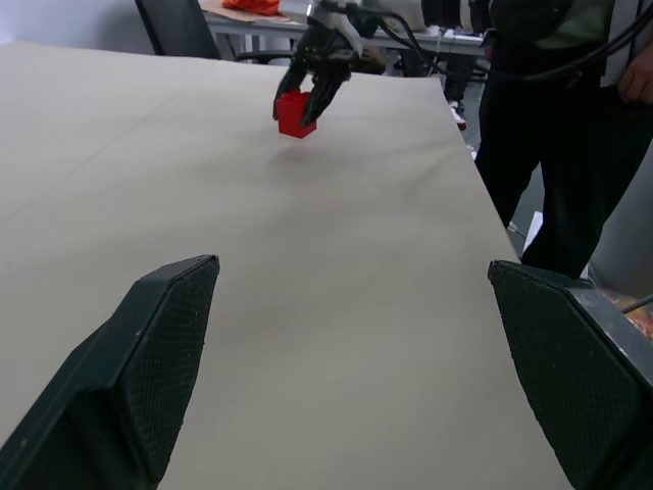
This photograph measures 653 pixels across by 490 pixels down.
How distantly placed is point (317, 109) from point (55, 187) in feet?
0.889

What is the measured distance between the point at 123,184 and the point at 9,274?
0.430 feet

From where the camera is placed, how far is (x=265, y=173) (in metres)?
0.398

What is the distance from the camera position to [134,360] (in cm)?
6.0

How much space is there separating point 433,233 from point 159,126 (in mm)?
362

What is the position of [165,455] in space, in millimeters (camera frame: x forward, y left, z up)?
(70, 28, -37)

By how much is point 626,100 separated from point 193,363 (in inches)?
32.04

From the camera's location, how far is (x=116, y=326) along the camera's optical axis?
0.065 meters

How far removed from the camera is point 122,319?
0.066 metres

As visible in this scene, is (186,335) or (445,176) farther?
(445,176)

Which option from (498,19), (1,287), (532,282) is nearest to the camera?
(532,282)

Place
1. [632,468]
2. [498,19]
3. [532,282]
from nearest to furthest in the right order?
[632,468], [532,282], [498,19]

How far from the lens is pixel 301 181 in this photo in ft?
1.270

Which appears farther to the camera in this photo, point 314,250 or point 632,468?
point 314,250

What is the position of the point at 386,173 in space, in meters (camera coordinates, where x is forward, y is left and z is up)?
(0.407, -0.060, 0.074)

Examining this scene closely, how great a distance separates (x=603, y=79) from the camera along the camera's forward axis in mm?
674

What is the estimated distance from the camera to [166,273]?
82mm

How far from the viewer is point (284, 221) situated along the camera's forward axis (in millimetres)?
331

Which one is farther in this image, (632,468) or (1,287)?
(1,287)

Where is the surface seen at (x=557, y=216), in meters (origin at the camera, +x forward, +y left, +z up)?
(0.860, -0.498, 0.064)

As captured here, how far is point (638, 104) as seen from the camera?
0.680m

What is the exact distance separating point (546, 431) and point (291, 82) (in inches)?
17.18
